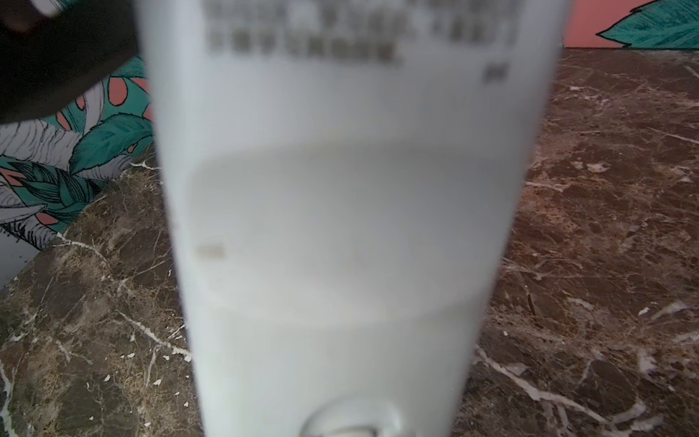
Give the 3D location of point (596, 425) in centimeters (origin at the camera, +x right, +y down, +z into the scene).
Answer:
(15.4, 12.2, 19.9)

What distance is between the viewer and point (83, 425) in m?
0.274

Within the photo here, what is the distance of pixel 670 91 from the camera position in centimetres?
34.4

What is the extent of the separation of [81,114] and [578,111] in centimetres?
72.9

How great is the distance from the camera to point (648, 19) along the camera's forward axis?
15.91 inches

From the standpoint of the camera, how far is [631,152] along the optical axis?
0.313 m

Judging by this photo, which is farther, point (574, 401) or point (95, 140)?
point (95, 140)

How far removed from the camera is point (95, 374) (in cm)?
30.5

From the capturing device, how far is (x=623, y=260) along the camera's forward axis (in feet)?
0.843

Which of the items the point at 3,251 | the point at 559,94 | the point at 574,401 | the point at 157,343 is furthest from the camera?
the point at 3,251

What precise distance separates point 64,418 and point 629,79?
2.208 ft

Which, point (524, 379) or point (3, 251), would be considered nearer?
point (524, 379)

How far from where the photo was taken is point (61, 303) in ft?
1.260

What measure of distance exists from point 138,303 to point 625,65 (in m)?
0.601

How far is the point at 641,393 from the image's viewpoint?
0.671ft

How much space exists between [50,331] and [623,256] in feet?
2.012

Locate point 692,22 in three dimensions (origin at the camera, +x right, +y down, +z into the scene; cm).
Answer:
(35.9, -19.1, 38.9)

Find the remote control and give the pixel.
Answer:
[339,205]
